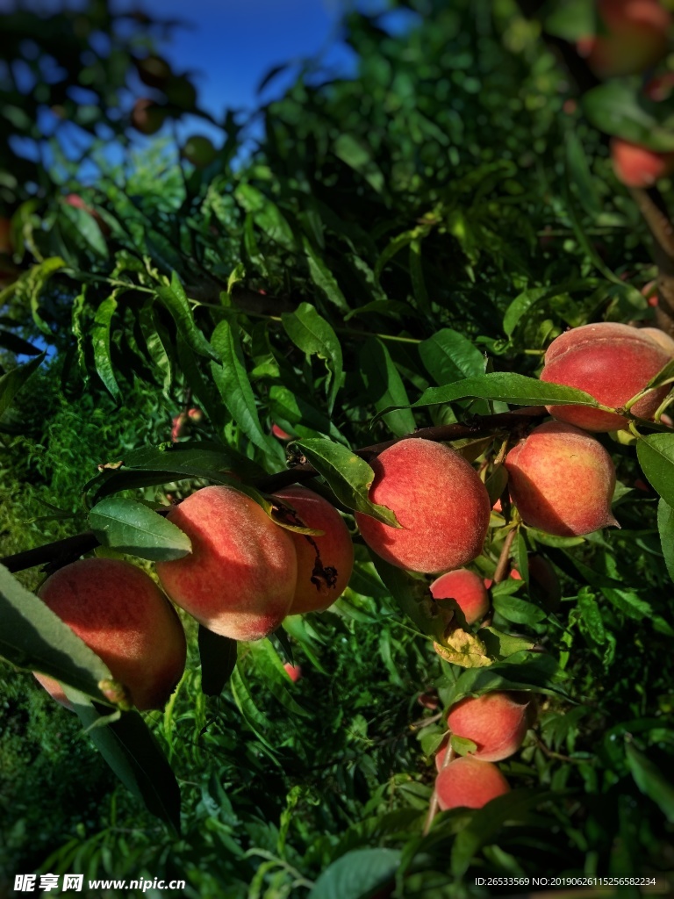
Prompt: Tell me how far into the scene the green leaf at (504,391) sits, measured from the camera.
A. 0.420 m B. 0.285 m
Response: A

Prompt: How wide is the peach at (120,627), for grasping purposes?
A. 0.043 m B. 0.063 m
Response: B

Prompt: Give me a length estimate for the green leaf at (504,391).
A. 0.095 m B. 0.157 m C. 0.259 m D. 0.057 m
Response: A

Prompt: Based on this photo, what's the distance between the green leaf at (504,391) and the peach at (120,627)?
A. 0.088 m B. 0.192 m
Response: B

